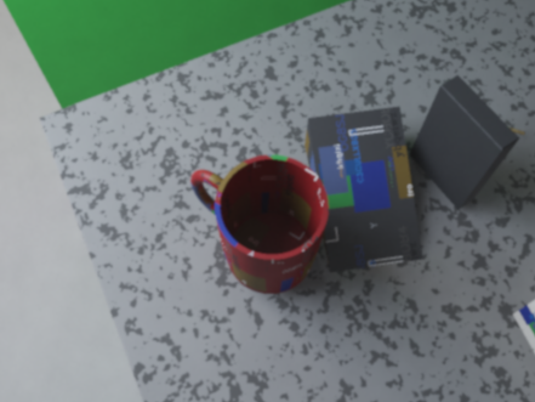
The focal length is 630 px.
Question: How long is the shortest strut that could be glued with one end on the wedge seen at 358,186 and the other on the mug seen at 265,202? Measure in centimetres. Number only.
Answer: 0.9

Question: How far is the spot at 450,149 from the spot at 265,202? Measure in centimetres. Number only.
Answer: 15.9

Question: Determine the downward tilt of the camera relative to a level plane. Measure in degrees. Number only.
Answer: 67

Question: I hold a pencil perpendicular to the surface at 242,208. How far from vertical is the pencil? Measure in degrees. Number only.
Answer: 87

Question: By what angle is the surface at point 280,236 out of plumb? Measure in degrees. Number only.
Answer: 90

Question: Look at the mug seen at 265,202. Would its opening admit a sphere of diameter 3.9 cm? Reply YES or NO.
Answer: YES

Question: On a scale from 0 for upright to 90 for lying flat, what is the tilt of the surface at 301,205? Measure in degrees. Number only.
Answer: 2

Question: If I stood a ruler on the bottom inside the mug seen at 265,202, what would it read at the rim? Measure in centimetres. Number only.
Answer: 9.9

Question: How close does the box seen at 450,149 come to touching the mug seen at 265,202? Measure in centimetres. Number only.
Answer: 11.9

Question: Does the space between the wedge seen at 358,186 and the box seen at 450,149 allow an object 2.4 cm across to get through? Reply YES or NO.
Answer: NO

